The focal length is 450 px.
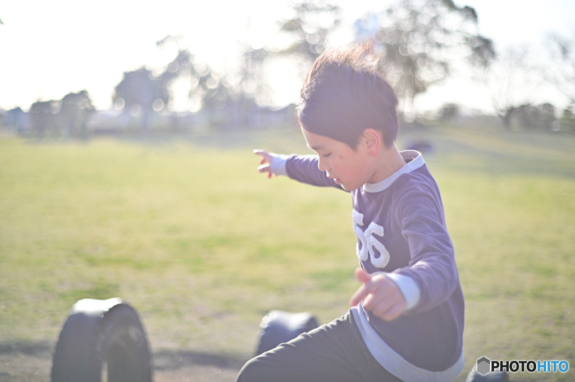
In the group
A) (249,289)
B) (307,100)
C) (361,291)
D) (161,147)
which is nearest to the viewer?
(361,291)

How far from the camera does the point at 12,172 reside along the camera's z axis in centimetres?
1173

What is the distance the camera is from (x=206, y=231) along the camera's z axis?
261 inches

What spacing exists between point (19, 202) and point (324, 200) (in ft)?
19.5

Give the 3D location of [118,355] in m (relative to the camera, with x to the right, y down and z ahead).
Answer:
(-0.82, 0.81, 2.21)

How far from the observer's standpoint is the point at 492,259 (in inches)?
212

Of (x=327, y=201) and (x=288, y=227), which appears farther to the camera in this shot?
(x=327, y=201)

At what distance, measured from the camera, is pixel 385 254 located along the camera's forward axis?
148 cm

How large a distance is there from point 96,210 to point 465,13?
6570 mm

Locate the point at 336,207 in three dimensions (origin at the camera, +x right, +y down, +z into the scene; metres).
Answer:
(0.96, 0.33, 8.91)

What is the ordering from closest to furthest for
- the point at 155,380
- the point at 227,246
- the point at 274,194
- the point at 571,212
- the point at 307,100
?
the point at 307,100
the point at 155,380
the point at 227,246
the point at 571,212
the point at 274,194

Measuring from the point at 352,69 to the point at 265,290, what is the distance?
3030mm

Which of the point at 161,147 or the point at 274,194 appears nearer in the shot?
the point at 274,194

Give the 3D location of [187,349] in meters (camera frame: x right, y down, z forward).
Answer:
(-0.65, 1.04, 2.96)

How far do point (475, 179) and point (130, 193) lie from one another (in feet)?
30.6

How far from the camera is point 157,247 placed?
5.69 m

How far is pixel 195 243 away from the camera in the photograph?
5934mm

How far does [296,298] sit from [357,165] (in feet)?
8.91

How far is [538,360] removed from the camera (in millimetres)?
2854

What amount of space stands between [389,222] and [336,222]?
607 cm

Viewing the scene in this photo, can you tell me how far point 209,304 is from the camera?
3787mm

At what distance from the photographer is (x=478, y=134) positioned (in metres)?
24.6

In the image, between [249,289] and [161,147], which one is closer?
[249,289]
